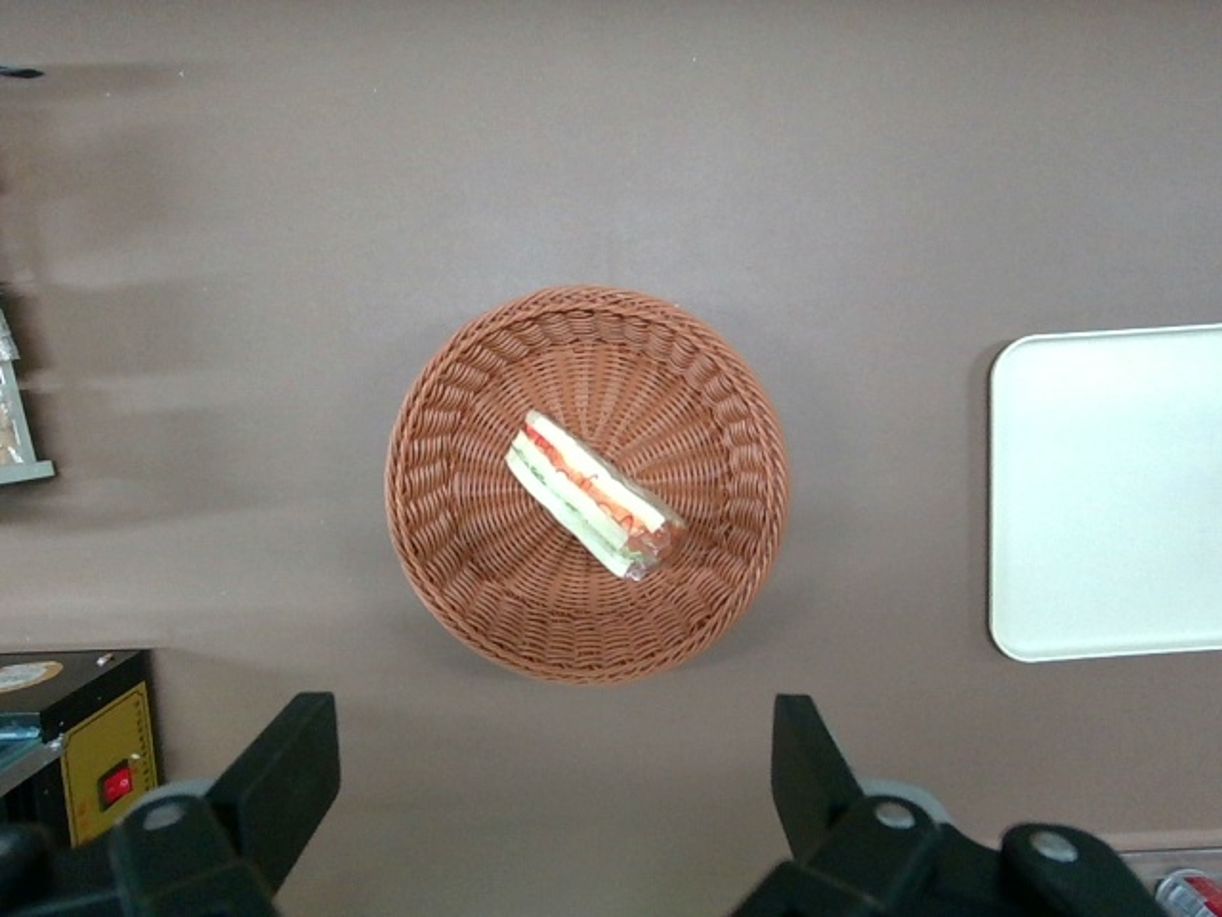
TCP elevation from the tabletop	43.2 cm
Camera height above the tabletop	58.8 cm
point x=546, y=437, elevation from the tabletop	4.8 cm
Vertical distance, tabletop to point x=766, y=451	5.3 cm
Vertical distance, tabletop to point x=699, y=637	5.3 cm
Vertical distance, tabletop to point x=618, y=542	11.7 cm
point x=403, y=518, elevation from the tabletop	4.8 cm
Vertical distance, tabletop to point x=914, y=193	0.0 cm
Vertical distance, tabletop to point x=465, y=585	2.3 cm
